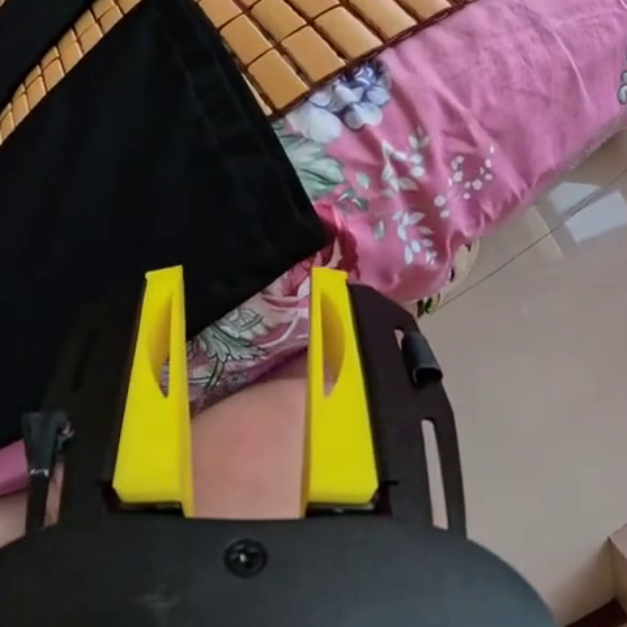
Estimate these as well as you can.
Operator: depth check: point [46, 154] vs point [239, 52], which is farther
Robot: Point [46, 154], by depth.
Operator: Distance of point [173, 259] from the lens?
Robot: It's roughly 15.7 cm from the lens.
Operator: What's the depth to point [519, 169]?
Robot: 14.8 cm, roughly.
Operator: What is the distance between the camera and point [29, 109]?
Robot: 18.9 cm or so.
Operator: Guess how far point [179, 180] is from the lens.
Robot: Estimated at 15.5 cm.
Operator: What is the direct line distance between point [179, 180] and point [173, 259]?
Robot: It comes to 3.7 cm.
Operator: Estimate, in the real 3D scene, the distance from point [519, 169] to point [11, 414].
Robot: roughly 33.8 cm
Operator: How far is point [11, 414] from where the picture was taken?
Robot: Maybe 19.6 cm.
